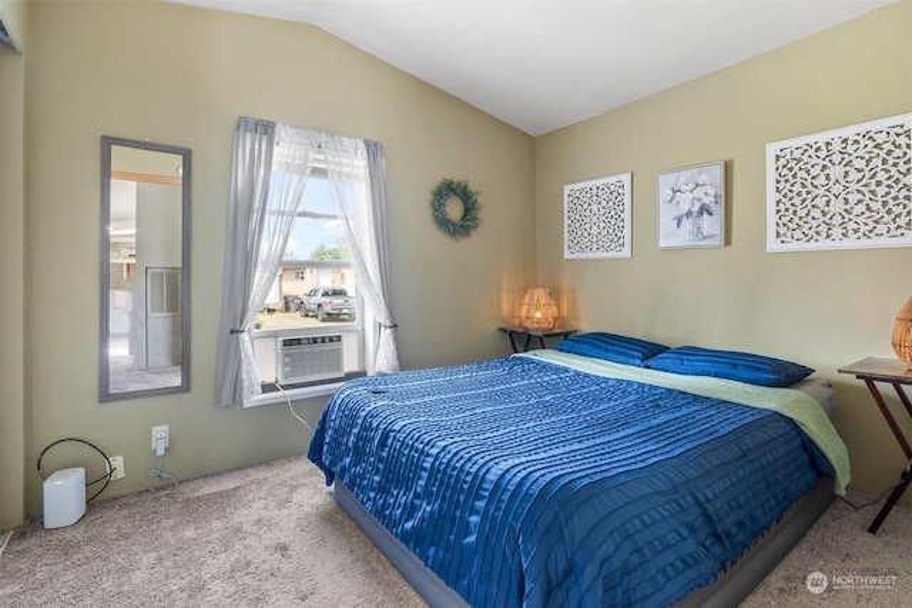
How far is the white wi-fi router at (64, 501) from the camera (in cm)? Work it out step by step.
Opposite edges: (65, 468), (65, 526)
True span ≈ 28.2 cm
Apparent span = 526 - 468 = 58 px
Focal length ≈ 460 px
Distance = focal length · true span / apparent span = 460 · 28.2 / 58 = 223.7 cm
